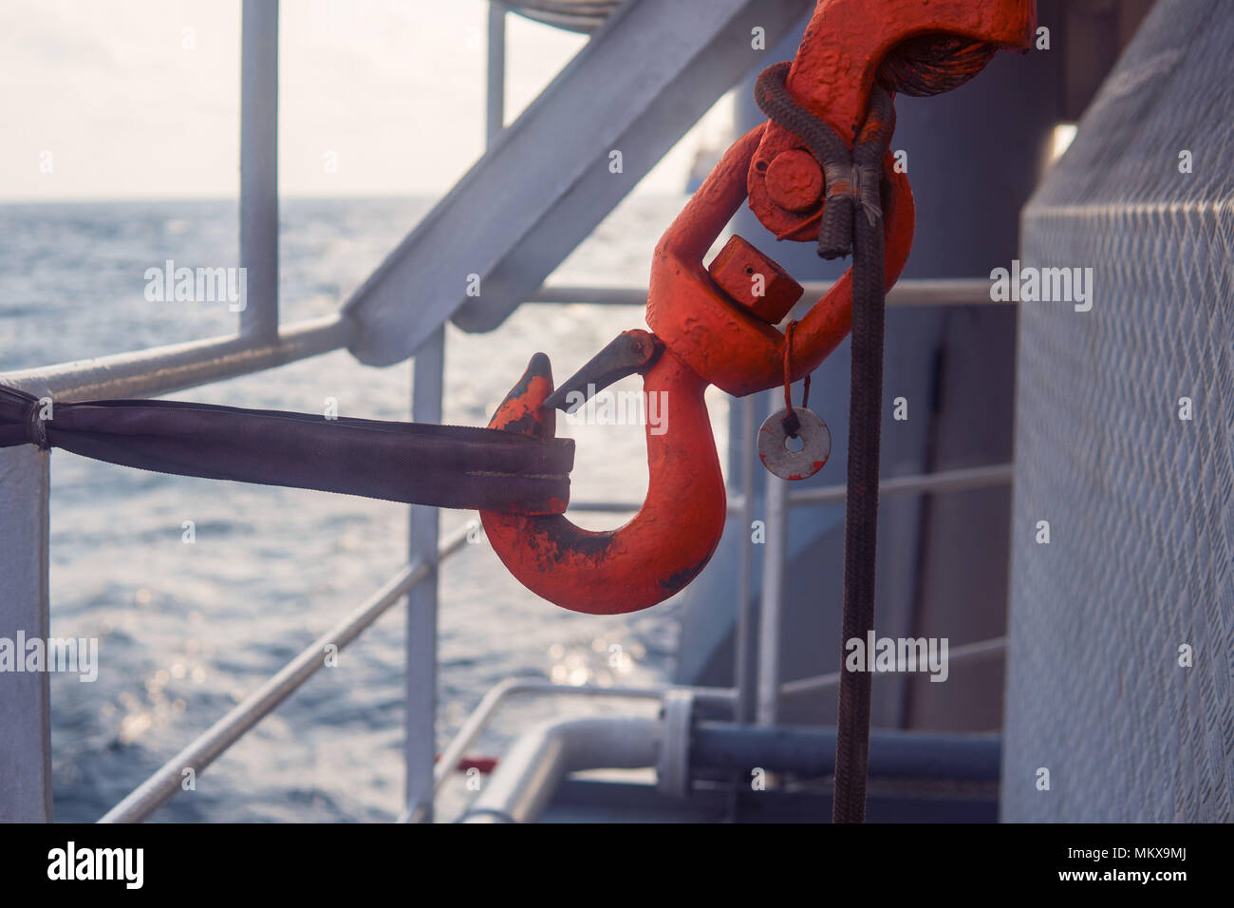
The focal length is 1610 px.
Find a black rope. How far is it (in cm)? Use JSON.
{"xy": [867, 385], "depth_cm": 117.7}
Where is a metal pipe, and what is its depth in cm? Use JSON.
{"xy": [422, 595], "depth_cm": 245.4}
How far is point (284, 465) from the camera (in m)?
1.264
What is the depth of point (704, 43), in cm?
201.8
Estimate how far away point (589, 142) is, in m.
2.092
